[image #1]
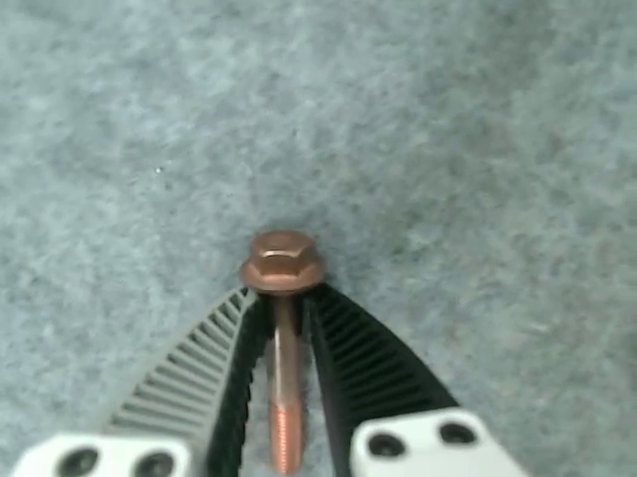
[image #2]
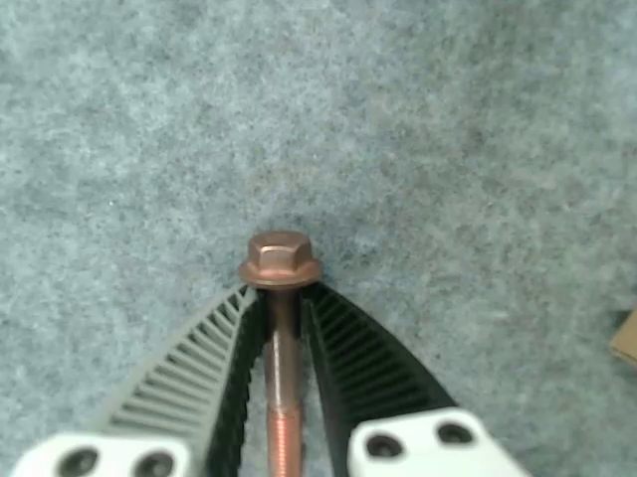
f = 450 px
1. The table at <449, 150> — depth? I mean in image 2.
11.5 centimeters from the camera.
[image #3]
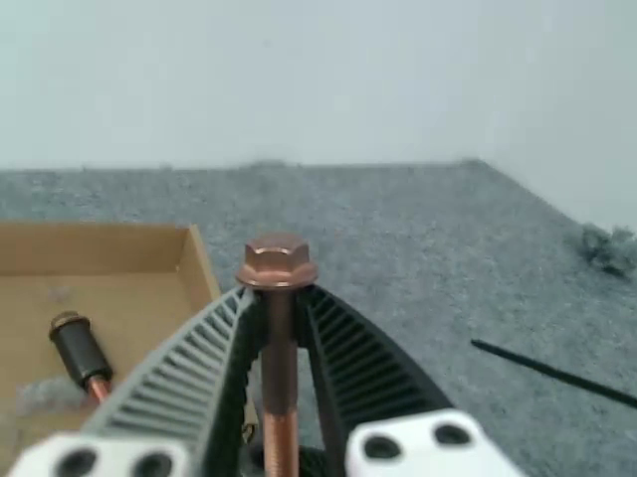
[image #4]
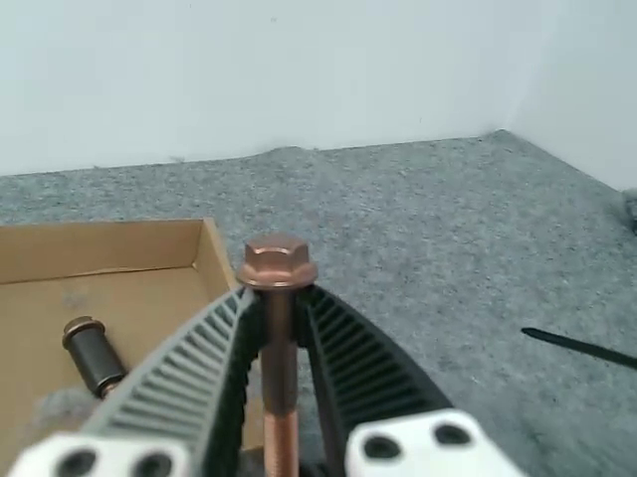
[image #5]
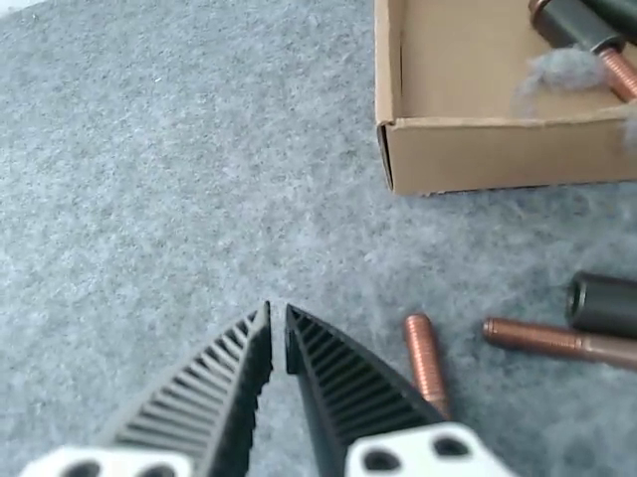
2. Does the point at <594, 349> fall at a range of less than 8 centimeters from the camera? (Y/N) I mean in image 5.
N
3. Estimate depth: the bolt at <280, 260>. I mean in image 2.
Roughly 10.7 centimeters.
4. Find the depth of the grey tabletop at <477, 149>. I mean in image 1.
The camera is 10.6 centimeters from the grey tabletop at <477, 149>.
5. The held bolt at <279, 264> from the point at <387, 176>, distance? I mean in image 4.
Somewhere around 46.9 centimeters.
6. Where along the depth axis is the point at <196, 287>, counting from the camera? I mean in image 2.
The camera is 11.9 centimeters from the point at <196, 287>.
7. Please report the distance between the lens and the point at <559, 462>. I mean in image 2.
13.3 centimeters.
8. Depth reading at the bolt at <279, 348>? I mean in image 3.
Maybe 11.5 centimeters.
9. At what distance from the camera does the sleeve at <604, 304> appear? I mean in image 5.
About 14.1 centimeters.
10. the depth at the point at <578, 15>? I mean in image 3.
Its depth is about 59.9 centimeters.
